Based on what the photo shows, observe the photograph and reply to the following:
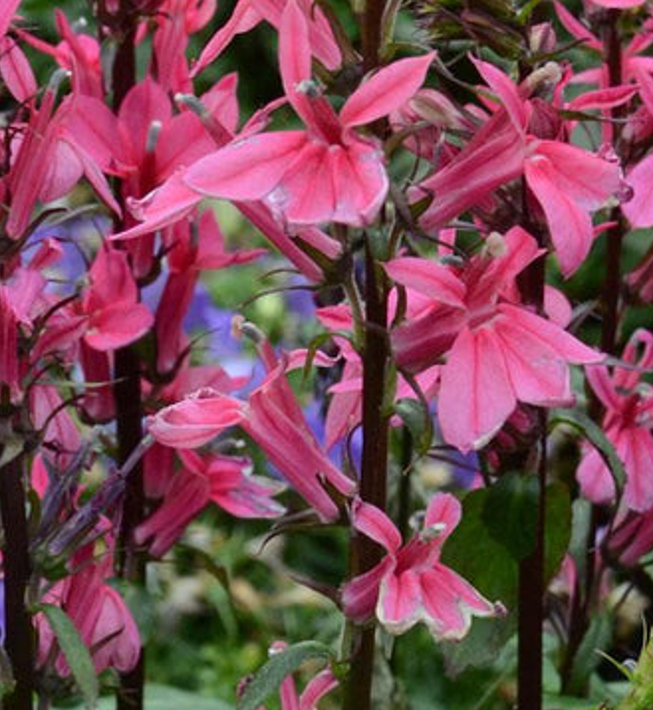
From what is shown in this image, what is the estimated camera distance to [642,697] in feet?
3.91

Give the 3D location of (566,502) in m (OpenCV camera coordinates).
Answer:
(0.17, 0.11, 1.35)

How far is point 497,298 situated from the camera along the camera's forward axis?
1.13 meters

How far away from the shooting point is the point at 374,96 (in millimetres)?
1057

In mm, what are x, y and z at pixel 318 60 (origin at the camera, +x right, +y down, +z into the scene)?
(-5, -178, 1132)

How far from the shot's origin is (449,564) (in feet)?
4.33

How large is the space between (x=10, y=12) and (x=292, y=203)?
10.8 inches

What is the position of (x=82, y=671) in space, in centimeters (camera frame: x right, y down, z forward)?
(-16, 20, 124)

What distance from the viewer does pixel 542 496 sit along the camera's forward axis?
1.33 meters

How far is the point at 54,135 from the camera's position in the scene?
1260 millimetres

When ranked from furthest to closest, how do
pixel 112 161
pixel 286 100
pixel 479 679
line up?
pixel 479 679 > pixel 112 161 > pixel 286 100

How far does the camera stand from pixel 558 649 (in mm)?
1690

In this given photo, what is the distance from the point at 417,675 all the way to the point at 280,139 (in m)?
1.80

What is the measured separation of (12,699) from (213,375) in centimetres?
30

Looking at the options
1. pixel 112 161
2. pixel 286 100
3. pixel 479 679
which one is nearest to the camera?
pixel 286 100

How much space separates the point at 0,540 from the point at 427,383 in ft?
1.02

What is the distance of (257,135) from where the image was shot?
3.58 feet

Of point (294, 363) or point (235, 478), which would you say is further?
point (235, 478)

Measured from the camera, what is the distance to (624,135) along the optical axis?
1450 millimetres

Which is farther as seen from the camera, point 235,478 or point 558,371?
point 235,478

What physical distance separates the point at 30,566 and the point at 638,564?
0.52 meters

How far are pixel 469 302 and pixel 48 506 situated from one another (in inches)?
15.2

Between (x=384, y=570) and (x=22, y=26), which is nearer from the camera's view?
(x=384, y=570)
